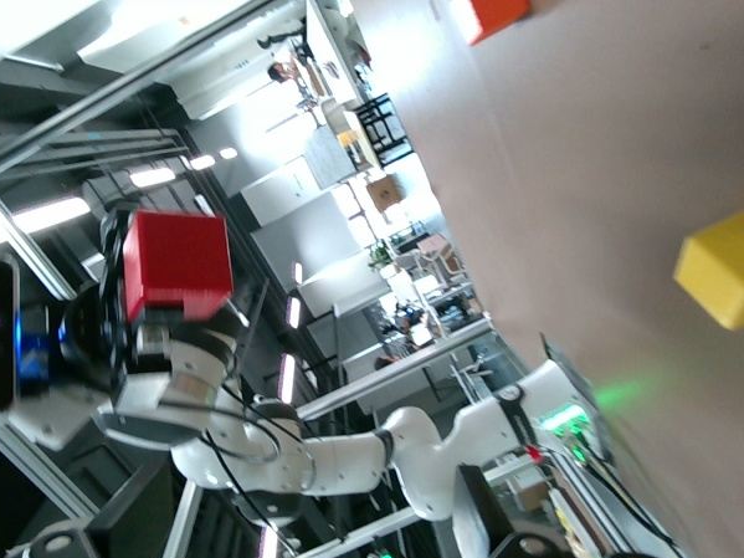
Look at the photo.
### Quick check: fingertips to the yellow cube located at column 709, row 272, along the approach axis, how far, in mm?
132 mm

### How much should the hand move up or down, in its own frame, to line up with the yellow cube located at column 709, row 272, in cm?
up by 6.1 cm

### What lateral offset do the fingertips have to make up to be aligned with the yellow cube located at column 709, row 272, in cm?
right by 23.1 cm

